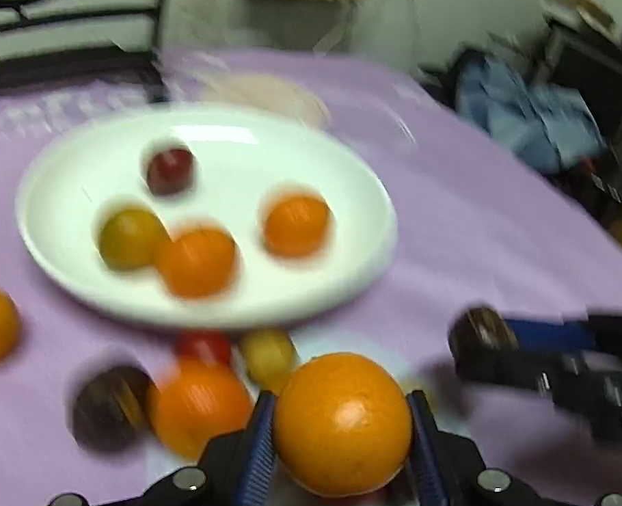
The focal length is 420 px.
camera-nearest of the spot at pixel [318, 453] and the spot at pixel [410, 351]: the spot at pixel [318, 453]
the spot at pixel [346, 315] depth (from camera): 24.7 centimeters
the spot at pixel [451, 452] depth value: 8.1 centimeters
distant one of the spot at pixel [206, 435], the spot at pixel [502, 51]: the spot at pixel [502, 51]
